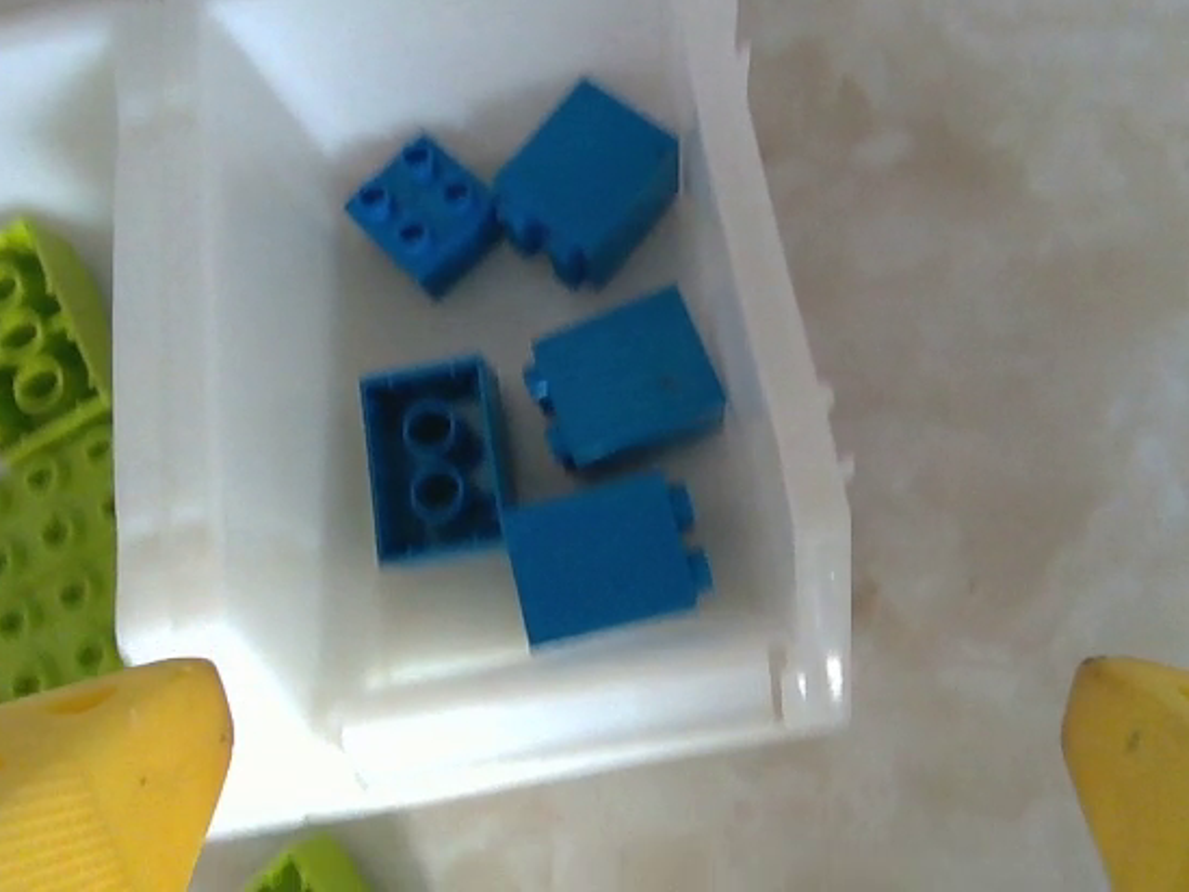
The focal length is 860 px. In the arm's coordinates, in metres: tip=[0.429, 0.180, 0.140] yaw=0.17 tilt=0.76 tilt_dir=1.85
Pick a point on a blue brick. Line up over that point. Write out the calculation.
Blue brick: pixel (423, 208)
Going straight down, the gripper lands at: (687, 680)
Gap right in the image ≈ -0.070 m
Gap up in the image ≈ 0.120 m
Image right, in the arm's axes = (cos(yaw), sin(yaw)) = (cos(0.17), sin(0.17)) = (0.986, 0.169)
Image up, in the arm's axes = (-sin(yaw), cos(yaw)) = (-0.169, 0.986)
Move = gap right × image right + gap up × image up = -0.070 × (0.986, 0.169) + 0.120 × (-0.169, 0.986) = (-0.089, 0.106) m
Target = tip + move = (0.429, 0.180) + (-0.089, 0.106) = (0.340, 0.286) m
Distance to move = √((-0.089)² + 0.106²) = 0.138 m
Lined up before moving (within 0.02 m)? 0.138 ≥ 0.02, so no
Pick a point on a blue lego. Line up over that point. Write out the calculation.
Blue lego: pixel (588, 187)
Going straight down, the gripper lands at: (687, 680)
Gap right in the image ≈ -0.023 m
Gap up in the image ≈ 0.119 m
Image right, in the arm's axes = (cos(yaw), sin(yaw)) = (cos(0.17), sin(0.17)) = (0.986, 0.169)
Image up, in the arm's axes = (-sin(yaw), cos(yaw)) = (-0.169, 0.986)
Move = gap right × image right + gap up × image up = -0.023 × (0.986, 0.169) + 0.119 × (-0.169, 0.986) = (-0.043, 0.113) m
Target = tip + move = (0.429, 0.180) + (-0.043, 0.113) = (0.386, 0.293) m
Distance to move = √((-0.043)² + 0.113²) = 0.121 m
Lined up before moving (within 0.02 m)? 0.121 ≥ 0.02, so no
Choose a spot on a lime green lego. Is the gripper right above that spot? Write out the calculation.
Lime green lego: pixel (29, 317)
Going straight down, the gripper lands at: (687, 680)
Gap right in the image ≈ -0.177 m
Gap up in the image ≈ 0.092 m
Image right, in the arm's axes = (cos(yaw), sin(yaw)) = (cos(0.17), sin(0.17)) = (0.986, 0.169)
Image up, in the arm's axes = (-sin(yaw), cos(yaw)) = (-0.169, 0.986)
Move = gap right × image right + gap up × image up = -0.177 × (0.986, 0.169) + 0.092 × (-0.169, 0.986) = (-0.190, 0.061) m
Target = tip + move = (0.429, 0.180) + (-0.190, 0.061) = (0.239, 0.241) m
Distance to move = √((-0.190)² + 0.061²) = 0.200 m
Lined up (within 0.02 m)? 0.200 ≥ 0.02, so no
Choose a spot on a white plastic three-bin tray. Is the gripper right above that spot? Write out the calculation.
White plastic three-bin tray: pixel (193, 124)
Going straight down, the gripper lands at: (687, 680)
Gap right in the image ≈ -0.099 m
Gap up in the image ≈ 0.111 m
Image right, in the arm's axes = (cos(yaw), sin(yaw)) = (cos(0.17), sin(0.17)) = (0.986, 0.169)
Image up, in the arm's axes = (-sin(yaw), cos(yaw)) = (-0.169, 0.986)
Move = gap right × image right + gap up × image up = -0.099 × (0.986, 0.169) + 0.111 × (-0.169, 0.986) = (-0.116, 0.093) m
Target = tip + move = (0.429, 0.180) + (-0.116, 0.093) = (0.313, 0.273) m
Distance to move = √((-0.116)² + 0.093²) = 0.149 m
Lined up (within 0.02 m)? 0.149 ≥ 0.02, so no
